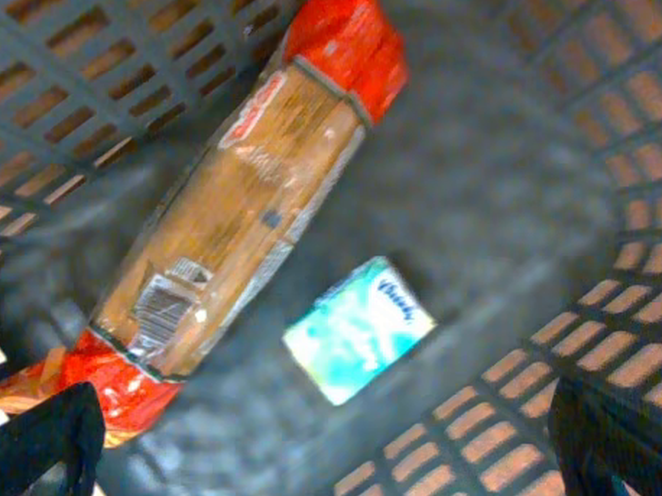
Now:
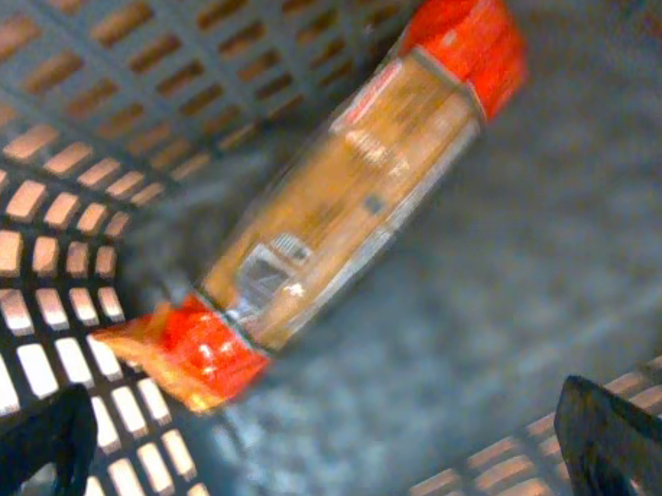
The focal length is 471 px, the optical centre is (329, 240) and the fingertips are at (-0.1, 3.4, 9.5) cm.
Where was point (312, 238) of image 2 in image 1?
[211, 261]
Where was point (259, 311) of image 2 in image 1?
[165, 344]
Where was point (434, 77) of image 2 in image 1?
[319, 88]
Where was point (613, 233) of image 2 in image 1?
[493, 223]
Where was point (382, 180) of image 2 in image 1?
[277, 194]
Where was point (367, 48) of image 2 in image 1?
[249, 52]
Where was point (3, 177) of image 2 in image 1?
out of view
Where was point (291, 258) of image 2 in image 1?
[192, 282]
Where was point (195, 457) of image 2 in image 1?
[113, 495]
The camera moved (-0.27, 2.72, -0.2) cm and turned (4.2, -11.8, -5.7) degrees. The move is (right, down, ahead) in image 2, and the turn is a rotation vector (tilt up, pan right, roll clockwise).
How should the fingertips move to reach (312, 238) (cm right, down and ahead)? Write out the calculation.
Match in image 1: (211, 261)
Lens distortion: small
Corrected for the turn = (211, 261) rotated by (-4.2, 11.8, 5.7) degrees = (307, 288)
Parallax in y = 288 - 238 = 50 px
Pixels from centre = 288 - 240 = 48 px
Depth = (focal length * move down - pixels from centre * move ahead) / parallax = (471 * 2.72 - 48 * (-0.2)) / 50 = (1281.12 - (-9.6)) / 50 = 1290.72 / 50 = 25.8 cm
Right of the camera = (x - centre x) * depth / focal length = (312 - 329) * 25.8 / 471 = -0.9 cm
Down from the camera = (y - centre y) * depth / focal length = (238 - 240) * 25.8 / 471 = -0.1 cm
From the fingertips = (right, down, depth) - fingertips = (-0.9, -0.1, 25.8) - (-0.1, 3.4, 9.5) = (-0.8, -3.5, 16.3) cm
Between the fingers? no
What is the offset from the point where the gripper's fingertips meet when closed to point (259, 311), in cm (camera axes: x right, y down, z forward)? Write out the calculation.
Match in image 1: (165, 344)
Lens distortion: small
Corrected for the turn = (165, 344) rotated by (-4.2, 11.8, 5.7) degrees = (255, 363)
Parallax in y = 363 - 311 = 52 px
Pixels from centre = 363 - 240 = 123 px
Depth = (focal length * move down - pixels from centre * move ahead) / parallax = (471 * 2.72 - 123 * (-0.2)) / 52 = (1281.12 - (-24.6)) / 52 = 1305.72 / 52 = 25.1 cm
Right of the camera = (x - centre x) * depth / focal length = (259 - 329) * 25.1 / 471 = -3.7 cm
Down from the camera = (y - centre y) * depth / focal length = (311 - 240) * 25.1 / 471 = 3.8 cm
From the fingertips = (right, down, depth) - fingertips = (-3.7, 3.8, 25.1) - (-0.1, 3.4, 9.5) = (-3.6, 0.4, 15.6) cm
Between the fingers? no
